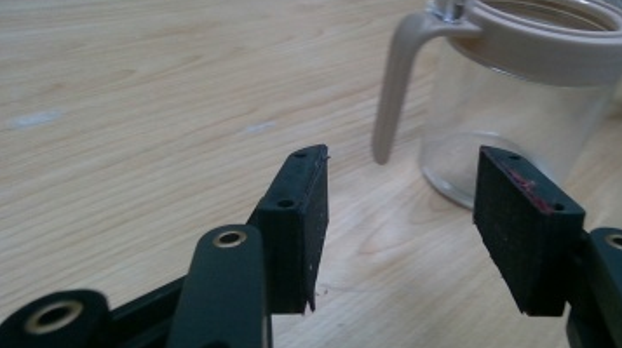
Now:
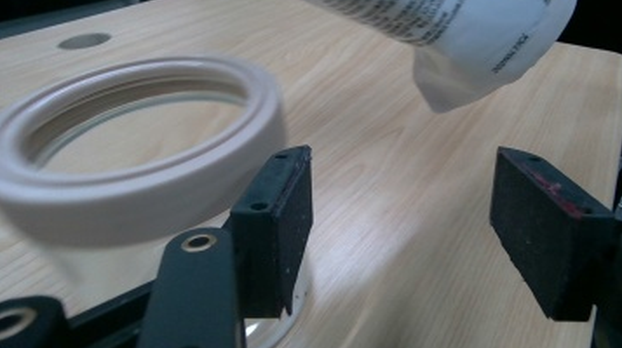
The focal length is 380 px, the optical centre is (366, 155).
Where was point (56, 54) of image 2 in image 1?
out of view
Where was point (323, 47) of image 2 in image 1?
hidden
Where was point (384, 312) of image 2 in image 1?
[620, 219]
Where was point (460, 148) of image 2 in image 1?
out of view
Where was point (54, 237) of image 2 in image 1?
[528, 62]
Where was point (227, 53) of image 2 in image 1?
hidden
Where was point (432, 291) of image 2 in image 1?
out of view
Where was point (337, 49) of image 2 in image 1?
hidden
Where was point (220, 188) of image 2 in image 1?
out of view
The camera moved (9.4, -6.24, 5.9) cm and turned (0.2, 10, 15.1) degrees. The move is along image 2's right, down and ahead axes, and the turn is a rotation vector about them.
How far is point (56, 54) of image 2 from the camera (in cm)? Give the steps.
Same point in image 1: out of view, so can't triangulate
Depth by eye ≈ 37.8 cm
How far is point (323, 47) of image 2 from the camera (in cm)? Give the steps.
Same point in image 1: hidden, so can't triangulate
Depth by eye ≈ 38.8 cm
